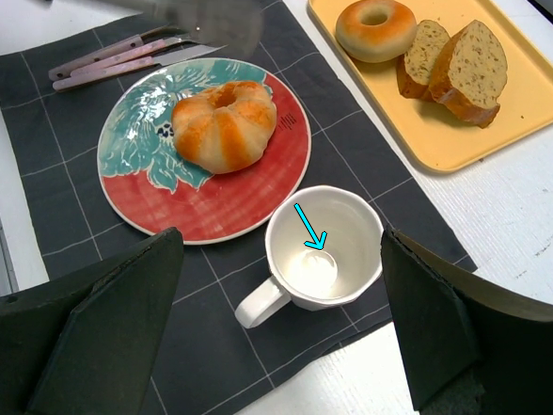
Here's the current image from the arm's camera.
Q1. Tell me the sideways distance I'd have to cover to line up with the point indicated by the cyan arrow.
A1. Right 0.027 m.

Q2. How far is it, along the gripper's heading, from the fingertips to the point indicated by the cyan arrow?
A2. Around 0.097 m.

